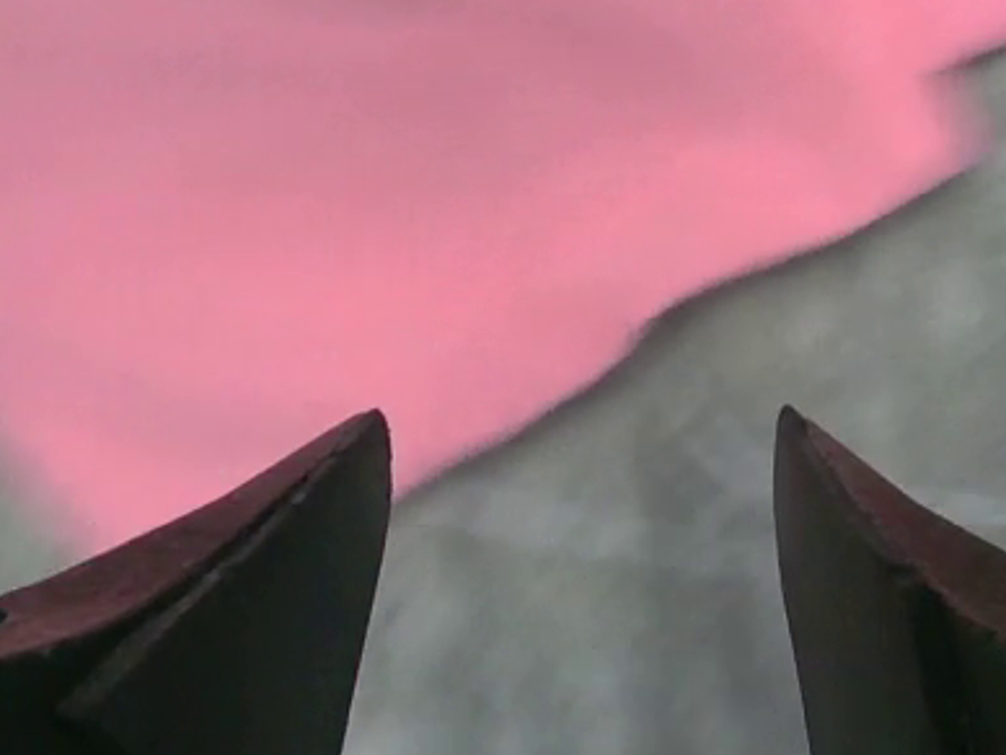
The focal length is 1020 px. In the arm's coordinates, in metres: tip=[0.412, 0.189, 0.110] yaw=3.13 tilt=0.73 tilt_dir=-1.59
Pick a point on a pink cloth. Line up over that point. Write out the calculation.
Pink cloth: at (262, 71)
Spot straight below the gripper: (592, 331)
Gap right in the picture ≈ -0.076 m
Gap up in the picture ≈ 0.060 m
Picture right, in the arm's axes = (cos(yaw), sin(yaw)) = (cos(3.13), sin(3.13)) = (-1.000, 0.012)
Picture up, in the arm's axes = (-sin(yaw), cos(yaw)) = (-0.012, -1.000)
Move = gap right * picture right + gap up * picture up = -0.076 * (-1.000, 0.012) + 0.060 * (-0.012, -1.000) = (0.075, -0.061) m
Goal = tip + move = (0.412, 0.189) + (0.075, -0.061) = (0.487, 0.128) m
Length of the move = sqrt(0.075^2 + (-0.061)^2) = 0.097 m
Lined up already (within 0.02 m)? 0.097 >= 0.02, so no
